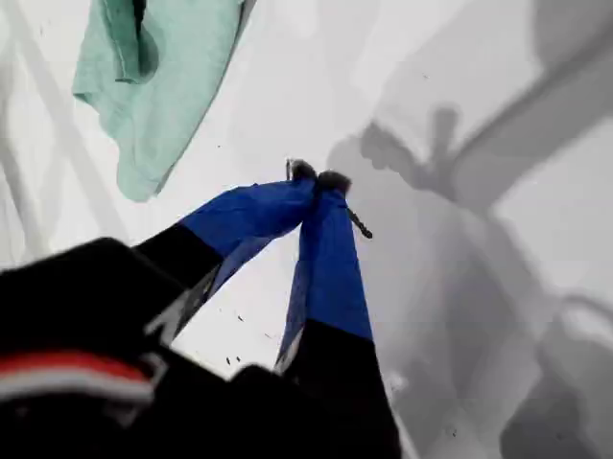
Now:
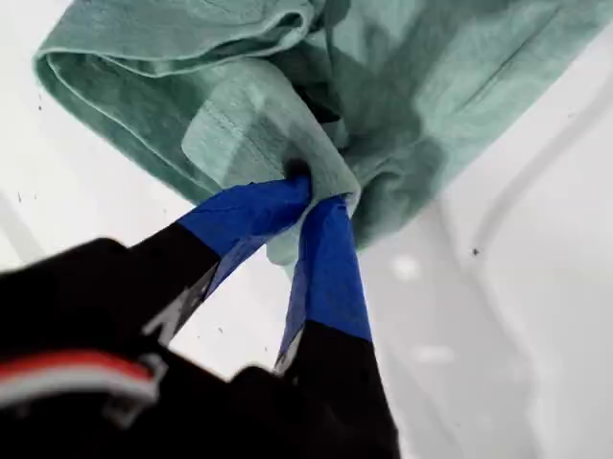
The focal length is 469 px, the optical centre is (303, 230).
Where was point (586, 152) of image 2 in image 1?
out of view
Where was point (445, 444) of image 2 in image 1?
[373, 189]
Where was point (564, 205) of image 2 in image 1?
out of view
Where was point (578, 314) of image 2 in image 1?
out of view
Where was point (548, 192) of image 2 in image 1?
out of view
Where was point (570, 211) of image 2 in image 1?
out of view
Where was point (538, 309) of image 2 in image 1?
out of view
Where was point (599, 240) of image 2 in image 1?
out of view
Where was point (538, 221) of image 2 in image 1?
out of view
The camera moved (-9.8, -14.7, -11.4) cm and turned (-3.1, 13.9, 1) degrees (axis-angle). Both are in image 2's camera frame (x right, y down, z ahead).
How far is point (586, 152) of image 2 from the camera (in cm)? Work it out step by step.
Same point in image 1: out of view, so can't triangulate
Depth: about 20.8 cm
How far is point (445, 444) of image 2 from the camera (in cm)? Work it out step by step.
Same point in image 1: (373, 189)
Lens distortion: small
Without the rotation = (373, 189) rotated by (3.1, -13.9, -1) degrees = (258, 163)
Parallax in y = 163 - 444 = -281 px
Pixels from centre = 163 - 230 = -67 px
Depth = (focal length * move down - pixels from centre * move ahead) / parallax = (469 * (-14.7) - (-67) * (-11.4)) / (-281) = (-6894.3 - 763.8) / (-281) = -7658.1 / (-281) = 27.3 cm
